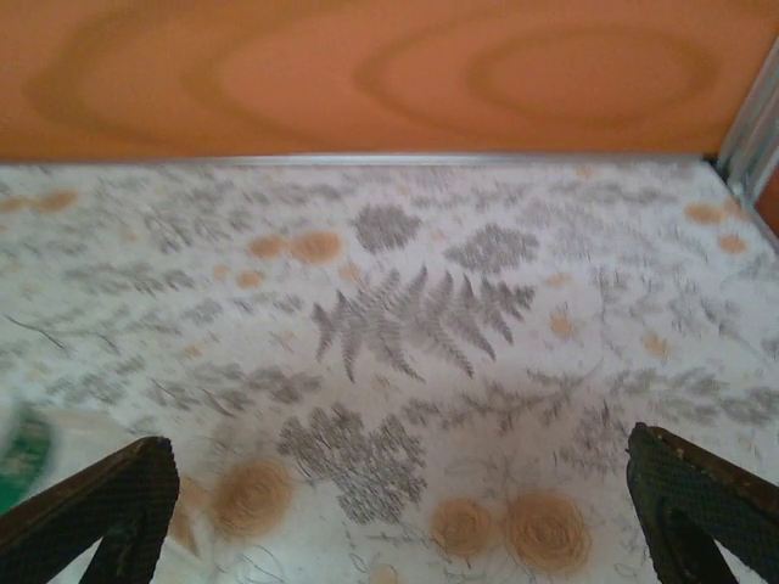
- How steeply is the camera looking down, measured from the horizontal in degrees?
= 46
